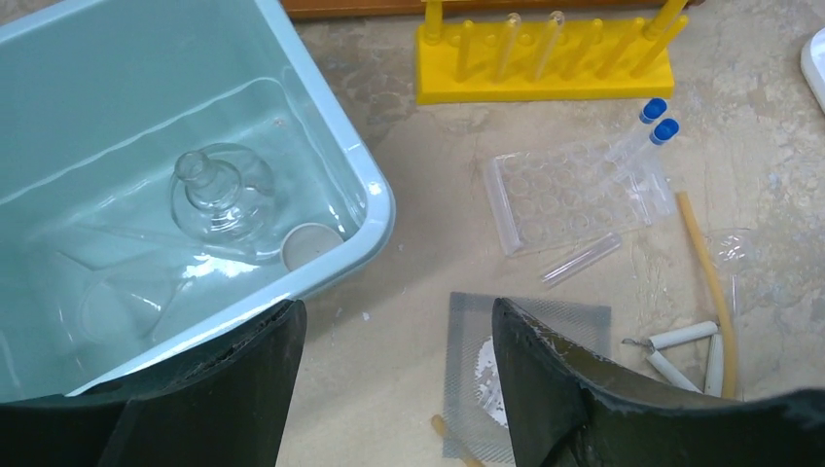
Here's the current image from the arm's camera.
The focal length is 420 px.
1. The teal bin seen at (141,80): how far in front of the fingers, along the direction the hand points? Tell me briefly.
That'd be 190 mm.
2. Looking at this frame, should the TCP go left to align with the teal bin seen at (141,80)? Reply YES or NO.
YES.
